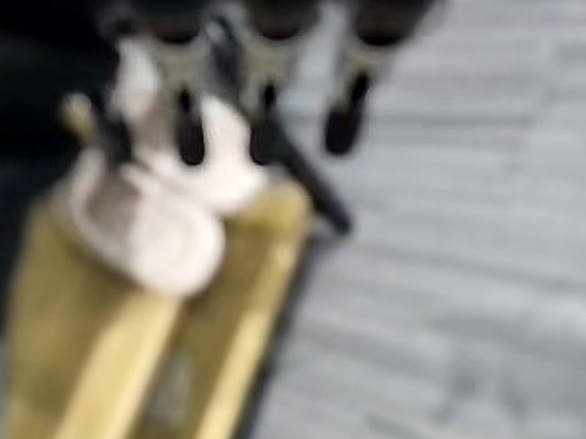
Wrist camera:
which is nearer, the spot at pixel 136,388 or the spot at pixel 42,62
Pretty sure it's the spot at pixel 42,62.

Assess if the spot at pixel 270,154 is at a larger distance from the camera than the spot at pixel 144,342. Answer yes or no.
No

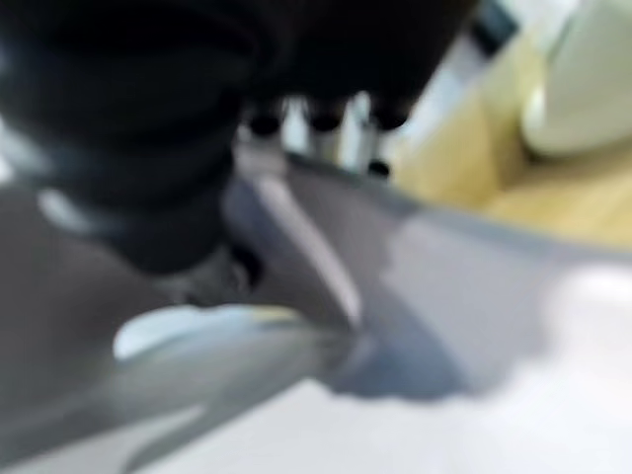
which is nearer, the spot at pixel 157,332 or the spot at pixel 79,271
Pretty sure it's the spot at pixel 79,271.

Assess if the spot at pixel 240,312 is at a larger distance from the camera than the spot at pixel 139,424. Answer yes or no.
Yes

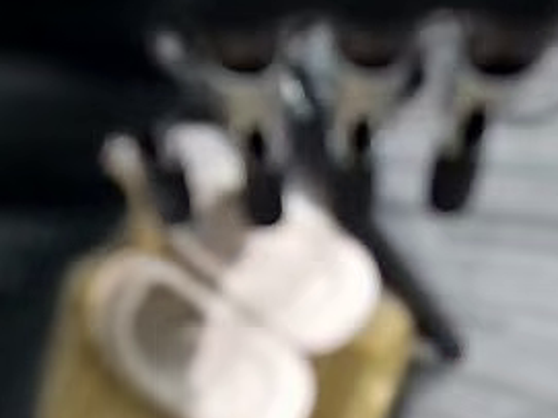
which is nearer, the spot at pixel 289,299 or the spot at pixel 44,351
Pretty sure it's the spot at pixel 44,351.

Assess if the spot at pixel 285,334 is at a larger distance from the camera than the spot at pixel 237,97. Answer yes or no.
Yes

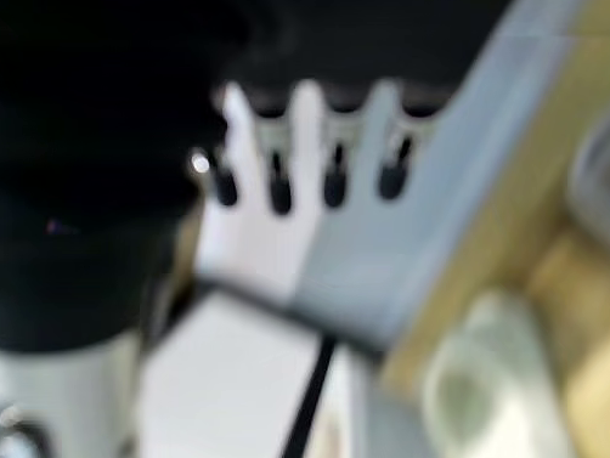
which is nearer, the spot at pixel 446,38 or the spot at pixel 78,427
Pretty sure it's the spot at pixel 446,38.

